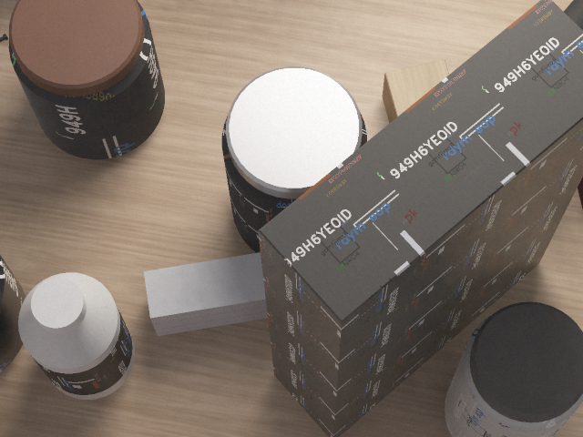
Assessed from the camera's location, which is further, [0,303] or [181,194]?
[181,194]

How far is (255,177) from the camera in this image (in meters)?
0.838

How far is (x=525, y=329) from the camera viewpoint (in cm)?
79.8

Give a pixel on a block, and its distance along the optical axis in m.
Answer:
[206,294], 0.915 m

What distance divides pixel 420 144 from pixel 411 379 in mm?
302

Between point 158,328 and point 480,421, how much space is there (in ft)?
0.742

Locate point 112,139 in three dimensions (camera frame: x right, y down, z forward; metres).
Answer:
(-0.118, -0.052, 0.960)

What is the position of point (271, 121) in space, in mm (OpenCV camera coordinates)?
(-11, -57, 849)

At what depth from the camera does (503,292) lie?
95.0 centimetres

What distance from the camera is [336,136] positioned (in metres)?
0.845

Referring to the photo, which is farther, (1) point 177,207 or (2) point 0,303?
(1) point 177,207

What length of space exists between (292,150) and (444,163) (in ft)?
0.610

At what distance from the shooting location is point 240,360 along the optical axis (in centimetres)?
94.7

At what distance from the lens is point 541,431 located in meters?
0.810

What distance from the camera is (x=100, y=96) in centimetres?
90.0

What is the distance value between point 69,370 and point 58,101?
168mm

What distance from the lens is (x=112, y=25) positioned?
35.31 inches

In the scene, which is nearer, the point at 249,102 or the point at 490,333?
the point at 490,333
